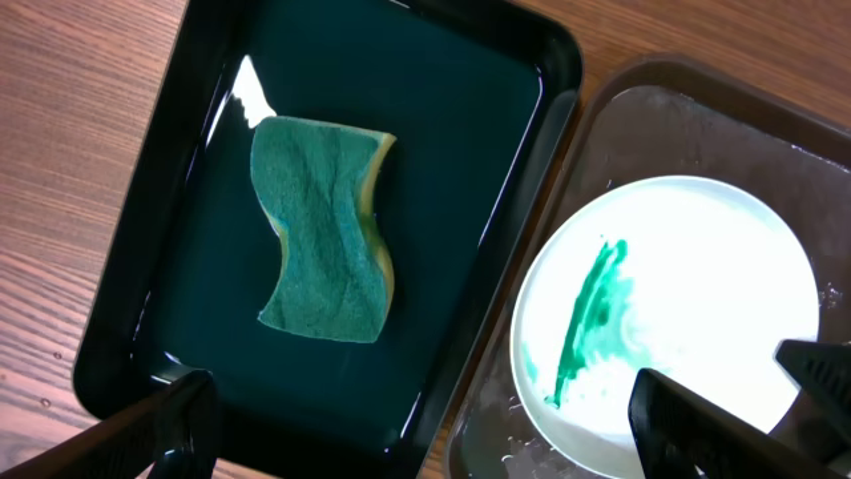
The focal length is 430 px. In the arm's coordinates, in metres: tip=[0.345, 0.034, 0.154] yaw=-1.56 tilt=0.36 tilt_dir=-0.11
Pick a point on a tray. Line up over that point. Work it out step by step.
Tray: at (408, 68)
Where the gripper would land: (411, 269)
Gap right in the picture: about -0.002 m
Gap up in the picture: about 0.115 m
Picture right, in the arm's axes = (cos(yaw), sin(yaw)) = (cos(-1.56), sin(-1.56)) = (0.011, -1.000)
Picture up, in the arm's axes = (-sin(yaw), cos(yaw)) = (1.000, 0.011)
Move = gap right * picture right + gap up * picture up = -0.002 * (0.011, -1.000) + 0.115 * (1.000, 0.011) = (0.115, 0.003) m
Goal = tip + move = (0.345, 0.034) + (0.115, 0.003) = (0.460, 0.037) m
Length of the move = sqrt(0.115^2 + 0.003^2) = 0.115 m
Lined up before the move (within 0.02 m)? 0.115 >= 0.02, so no
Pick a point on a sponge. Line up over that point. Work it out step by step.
Sponge: at (317, 159)
Where the gripper would land: (411, 269)
Gap right in the picture: about -0.048 m
Gap up in the picture: about 0.062 m
Picture right, in the arm's axes = (cos(yaw), sin(yaw)) = (cos(-1.56), sin(-1.56)) = (0.011, -1.000)
Picture up, in the arm's axes = (-sin(yaw), cos(yaw)) = (1.000, 0.011)
Move = gap right * picture right + gap up * picture up = -0.048 * (0.011, -1.000) + 0.062 * (1.000, 0.011) = (0.061, 0.049) m
Goal = tip + move = (0.345, 0.034) + (0.061, 0.049) = (0.406, 0.083) m
Length of the move = sqrt(0.061^2 + 0.049^2) = 0.078 m
Lined up before the move (within 0.02 m)? 0.078 >= 0.02, so no
